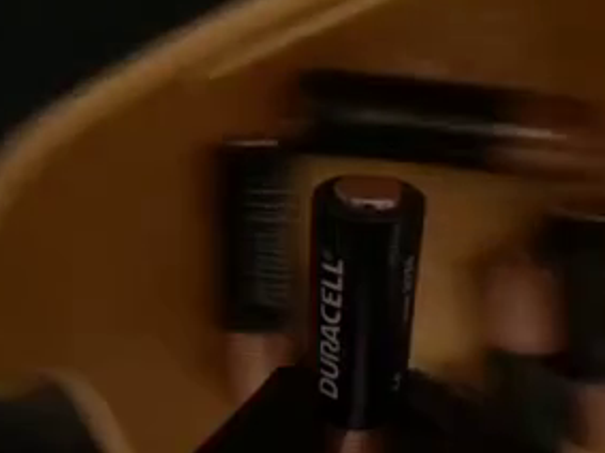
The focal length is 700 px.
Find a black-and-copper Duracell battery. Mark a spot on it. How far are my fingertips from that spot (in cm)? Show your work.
Where the fingertips would meet: at (346, 400), depth ≈ 11.0 cm
Black-and-copper Duracell battery: at (366, 208), depth ≈ 8.6 cm
Ahead = object depth - fingertip depth = 8.6 - 11.0 = -2.4 cm
Right of the fingertips ≈ 0.0 cm
Down from the fingertips ≈ -2.8 cm
Total distance = √(ahead² + right² + down²) = √((-2.4)² + 0.0² + (-2.8)²) = 3.7 cm
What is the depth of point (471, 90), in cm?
12.0
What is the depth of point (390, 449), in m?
0.099
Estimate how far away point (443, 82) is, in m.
0.120
